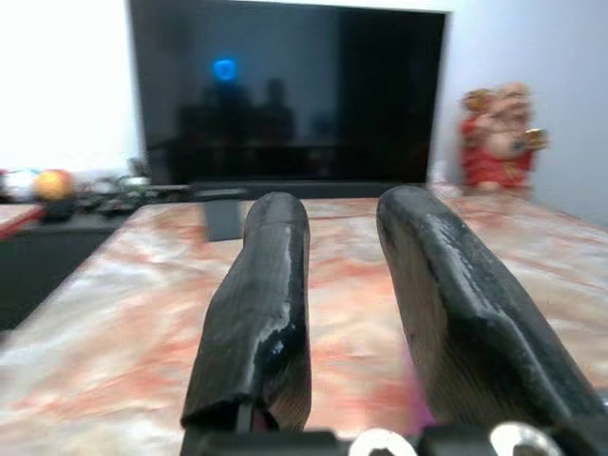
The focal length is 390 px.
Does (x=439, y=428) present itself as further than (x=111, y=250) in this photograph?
No

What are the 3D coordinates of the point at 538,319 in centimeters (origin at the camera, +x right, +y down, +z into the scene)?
(4.6, 1.9, 7.4)

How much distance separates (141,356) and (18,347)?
12.5cm

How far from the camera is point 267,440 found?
0.068 metres

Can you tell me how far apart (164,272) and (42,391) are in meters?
0.224

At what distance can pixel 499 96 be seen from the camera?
1.383 metres

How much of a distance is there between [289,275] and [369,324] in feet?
1.159

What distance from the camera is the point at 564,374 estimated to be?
6.9 cm

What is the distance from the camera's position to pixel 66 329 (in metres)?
0.395

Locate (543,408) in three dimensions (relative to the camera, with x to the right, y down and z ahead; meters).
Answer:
(0.042, 0.033, 0.066)

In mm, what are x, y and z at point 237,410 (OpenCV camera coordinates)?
(-12, 33, 68)

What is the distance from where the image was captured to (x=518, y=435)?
67mm

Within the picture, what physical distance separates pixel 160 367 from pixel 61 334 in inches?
5.01

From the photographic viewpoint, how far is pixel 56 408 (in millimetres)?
293

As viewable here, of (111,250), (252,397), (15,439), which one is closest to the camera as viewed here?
(252,397)

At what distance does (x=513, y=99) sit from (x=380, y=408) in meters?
1.413

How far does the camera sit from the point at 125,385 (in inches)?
12.49

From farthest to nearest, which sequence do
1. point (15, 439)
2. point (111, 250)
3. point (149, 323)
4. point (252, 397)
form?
point (111, 250) > point (149, 323) > point (15, 439) > point (252, 397)

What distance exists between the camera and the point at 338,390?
0.310 m

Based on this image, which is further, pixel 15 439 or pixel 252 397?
pixel 15 439

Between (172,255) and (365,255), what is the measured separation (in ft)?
0.959

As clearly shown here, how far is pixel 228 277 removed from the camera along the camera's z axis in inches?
2.98

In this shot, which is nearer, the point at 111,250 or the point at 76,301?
the point at 76,301
